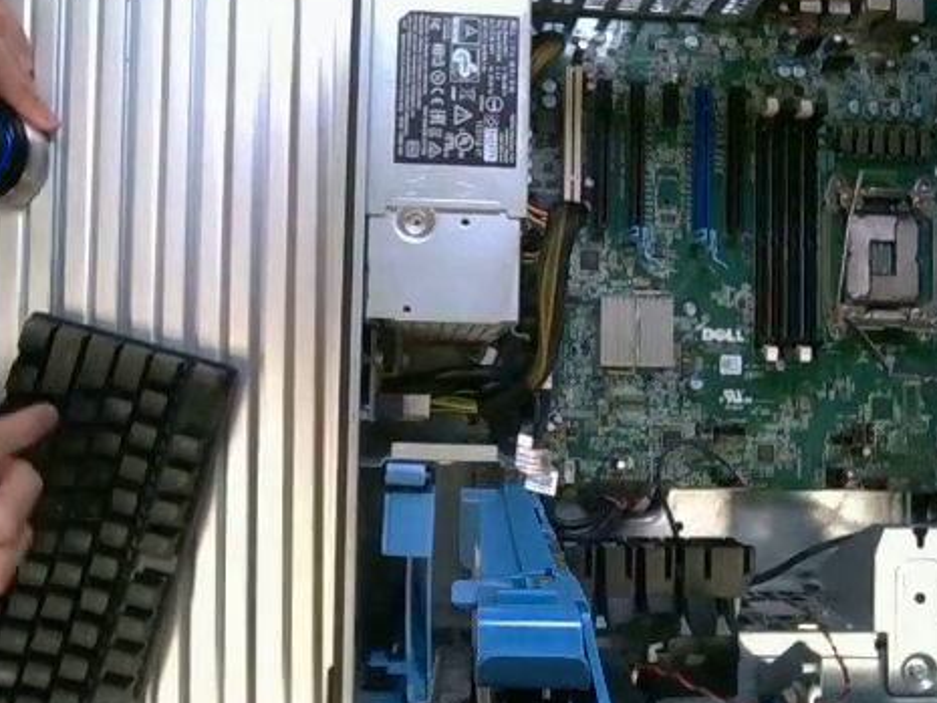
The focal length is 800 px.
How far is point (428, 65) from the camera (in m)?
0.328
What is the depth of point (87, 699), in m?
0.450
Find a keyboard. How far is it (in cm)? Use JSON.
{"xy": [21, 699], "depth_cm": 44.5}
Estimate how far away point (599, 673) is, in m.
0.112
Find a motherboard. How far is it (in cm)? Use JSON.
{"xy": [792, 295], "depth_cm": 48.4}
